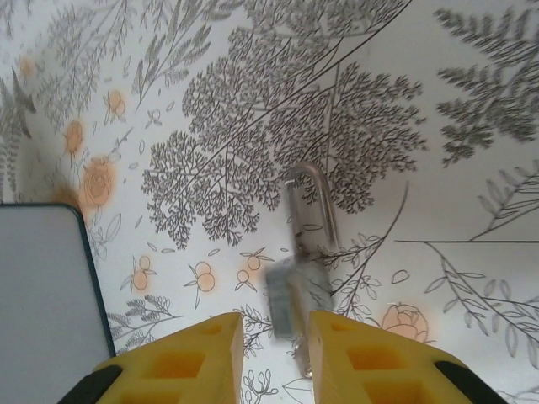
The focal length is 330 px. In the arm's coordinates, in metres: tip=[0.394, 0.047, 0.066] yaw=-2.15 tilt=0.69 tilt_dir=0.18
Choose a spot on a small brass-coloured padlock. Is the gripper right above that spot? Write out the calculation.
Small brass-coloured padlock: at (298, 284)
Going straight down, the gripper lands at: (332, 291)
Offset right in the picture ≈ -0.014 m
Offset up in the picture ≈ 0.003 m
Picture right, in the arm's axes = (cos(yaw), sin(yaw)) = (cos(-2.15), sin(-2.15)) = (-0.547, -0.837)
Picture up, in the arm's axes = (-sin(yaw), cos(yaw)) = (0.837, -0.547)
Move = offset right × picture right + offset up × picture up = -0.014 × (-0.547, -0.837) + 0.003 × (0.837, -0.547) = (0.010, 0.010) m
Target = tip + move = (0.394, 0.047) + (0.010, 0.010) = (0.404, 0.057) m
Length of the move = √(0.010² + 0.010²) = 0.014 m
Lined up (within 0.02 m)? 0.014 < 0.02, so yes
